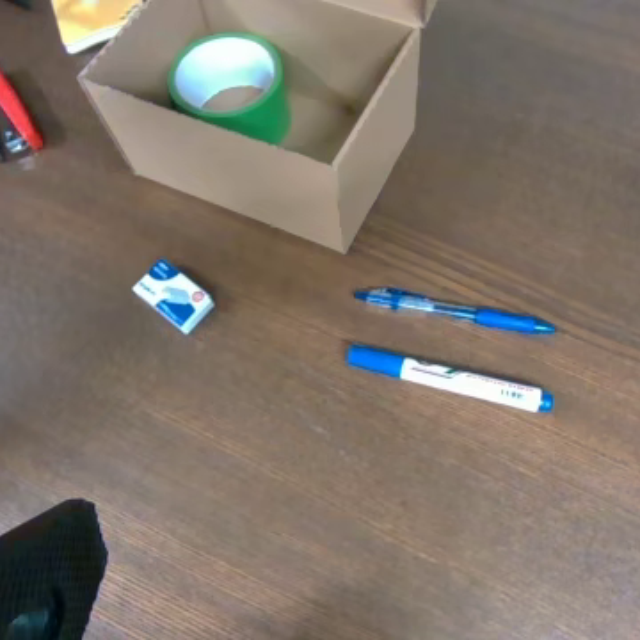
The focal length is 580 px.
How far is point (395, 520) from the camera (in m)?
0.361
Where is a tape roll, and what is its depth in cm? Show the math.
Pixel: (232, 61)
Endpoints: (176, 59), (287, 98)
Size in pixels = sqrt((287 - 176)^2 + (98 - 59)^2) = 118 px
Actual size ≈ 9.2 cm
Depth = focal length * actual size / size in pixels = 580 * 9.2 / 118 = 45.2 cm
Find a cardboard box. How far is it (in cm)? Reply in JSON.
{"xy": [303, 185], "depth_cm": 37.4}
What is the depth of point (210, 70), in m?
0.472
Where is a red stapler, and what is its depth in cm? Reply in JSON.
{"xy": [15, 141], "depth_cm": 47.4}
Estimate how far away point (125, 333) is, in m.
0.415
